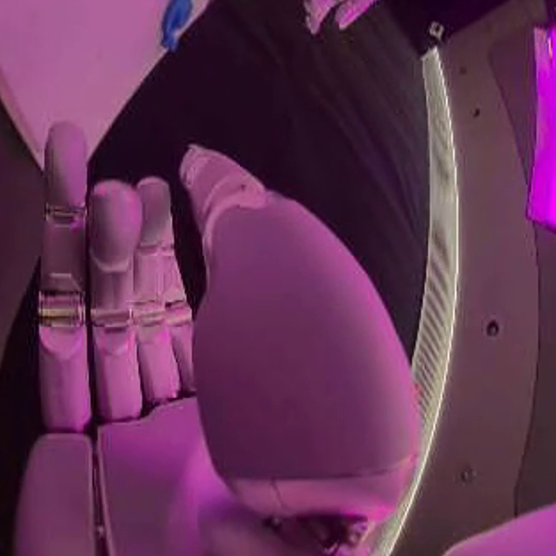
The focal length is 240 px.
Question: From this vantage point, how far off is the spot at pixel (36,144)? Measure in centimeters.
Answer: 10.7 centimeters

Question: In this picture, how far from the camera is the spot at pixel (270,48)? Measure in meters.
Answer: 0.801 meters

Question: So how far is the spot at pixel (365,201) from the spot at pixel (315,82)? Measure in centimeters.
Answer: 53.9 centimeters

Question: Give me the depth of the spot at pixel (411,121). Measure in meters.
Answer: 1.707 meters

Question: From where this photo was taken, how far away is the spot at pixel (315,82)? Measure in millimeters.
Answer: 965 millimeters

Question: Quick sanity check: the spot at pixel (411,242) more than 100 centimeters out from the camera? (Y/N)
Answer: Y

